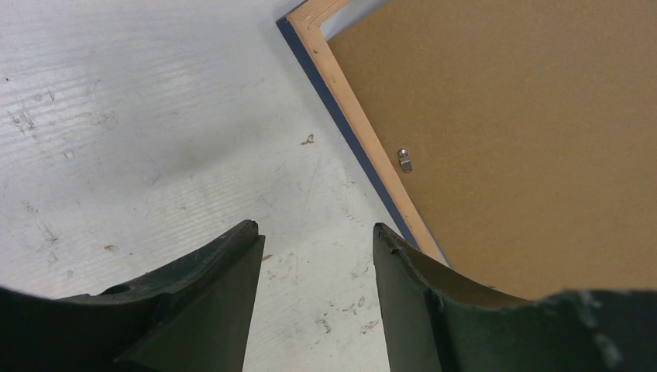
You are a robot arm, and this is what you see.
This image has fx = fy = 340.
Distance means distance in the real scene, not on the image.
the spot at <27, 83> distance from the spot at <128, 253> = 101 mm
the spot at <74, 211> / the spot at <273, 335> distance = 166 mm
the spot at <27, 83>-the spot at <273, 335> closer to camera = the spot at <27, 83>
the spot at <74, 211> distance from viewpoint = 180 mm
point-to-point distance the spot at <64, 48>–the spot at <162, 16> = 49 mm
sensor-to-spot at <128, 253> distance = 199 mm
